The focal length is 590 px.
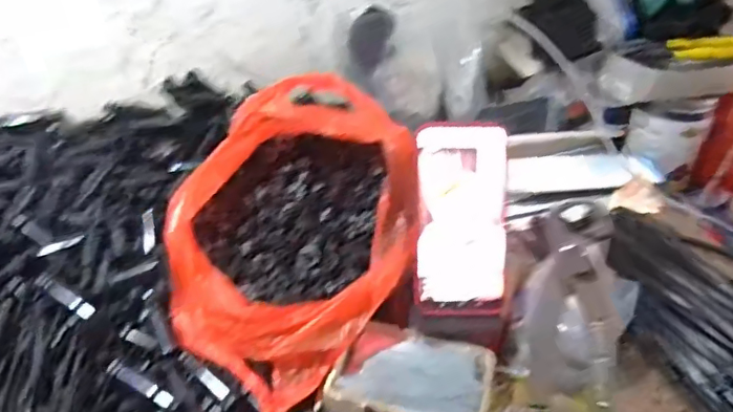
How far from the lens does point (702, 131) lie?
0.79m

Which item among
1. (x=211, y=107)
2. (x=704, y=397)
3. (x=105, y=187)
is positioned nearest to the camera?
(x=704, y=397)

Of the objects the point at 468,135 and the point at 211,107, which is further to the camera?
the point at 211,107

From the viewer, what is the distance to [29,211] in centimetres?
64.8

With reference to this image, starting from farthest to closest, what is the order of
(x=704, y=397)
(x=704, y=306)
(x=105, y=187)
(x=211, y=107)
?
(x=211, y=107) → (x=105, y=187) → (x=704, y=306) → (x=704, y=397)

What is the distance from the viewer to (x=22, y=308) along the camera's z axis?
21.30 inches

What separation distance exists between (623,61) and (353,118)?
0.38m

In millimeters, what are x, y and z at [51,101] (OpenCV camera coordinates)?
(-400, -133, 756)

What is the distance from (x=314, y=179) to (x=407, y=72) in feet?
0.60

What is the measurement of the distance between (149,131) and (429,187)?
41.8 centimetres

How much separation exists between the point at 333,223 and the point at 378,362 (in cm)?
13.7

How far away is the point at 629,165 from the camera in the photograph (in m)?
0.76

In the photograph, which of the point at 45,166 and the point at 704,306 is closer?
the point at 704,306

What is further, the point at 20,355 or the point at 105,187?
the point at 105,187

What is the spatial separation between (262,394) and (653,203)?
0.53 metres

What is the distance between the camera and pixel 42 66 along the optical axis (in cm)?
72.8

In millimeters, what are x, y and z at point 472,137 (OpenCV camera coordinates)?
(91, -59, 511)

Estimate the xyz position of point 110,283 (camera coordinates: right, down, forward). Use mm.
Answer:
(-246, 74, 568)

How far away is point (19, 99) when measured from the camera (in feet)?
2.42

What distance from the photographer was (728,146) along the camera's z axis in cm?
78.5

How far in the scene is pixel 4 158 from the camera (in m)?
0.69

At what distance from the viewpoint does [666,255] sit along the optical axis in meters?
0.65

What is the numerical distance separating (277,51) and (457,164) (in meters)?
0.38
